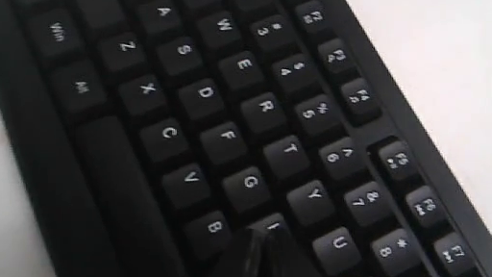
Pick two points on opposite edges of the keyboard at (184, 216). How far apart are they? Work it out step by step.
Real size ≈ 14.7 cm
Endpoints: (53, 262), (426, 132)
Apparent size = √((426 - 53)² + (262 - 132)²) = 395 px
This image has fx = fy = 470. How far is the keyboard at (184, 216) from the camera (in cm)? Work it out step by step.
Depth = focal length · real size / apparent size = 470 · 14.7 / 395 = 17.5 cm
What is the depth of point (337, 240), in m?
0.17
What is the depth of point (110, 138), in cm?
17.1
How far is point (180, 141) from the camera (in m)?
0.17
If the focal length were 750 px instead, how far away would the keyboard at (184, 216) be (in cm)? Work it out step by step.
Depth = focal length · real size / apparent size = 750 · 14.7 / 395 = 27.9 cm
